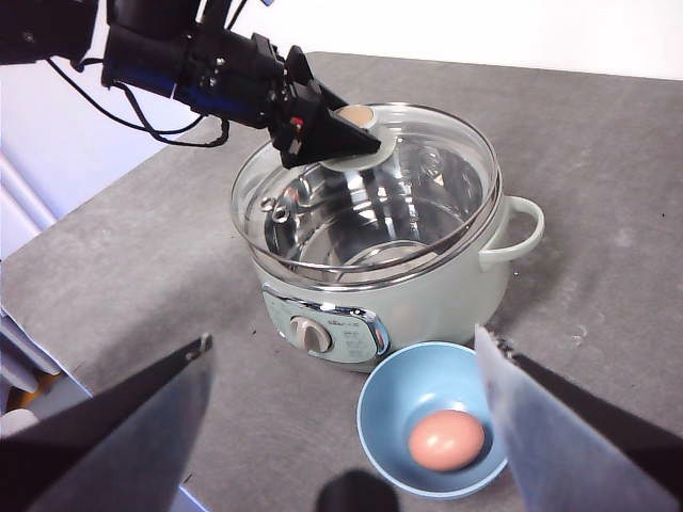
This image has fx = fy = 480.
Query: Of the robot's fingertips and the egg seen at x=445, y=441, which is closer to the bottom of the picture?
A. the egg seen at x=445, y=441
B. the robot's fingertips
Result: A. the egg seen at x=445, y=441
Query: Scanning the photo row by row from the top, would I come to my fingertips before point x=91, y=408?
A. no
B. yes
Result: B. yes
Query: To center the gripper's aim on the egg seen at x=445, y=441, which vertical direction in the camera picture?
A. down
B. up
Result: A. down
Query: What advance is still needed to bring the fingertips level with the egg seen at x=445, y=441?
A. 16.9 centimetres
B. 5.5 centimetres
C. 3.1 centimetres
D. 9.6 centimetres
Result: A. 16.9 centimetres
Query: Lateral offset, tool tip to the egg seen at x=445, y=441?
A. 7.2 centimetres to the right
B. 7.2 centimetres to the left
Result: A. 7.2 centimetres to the right
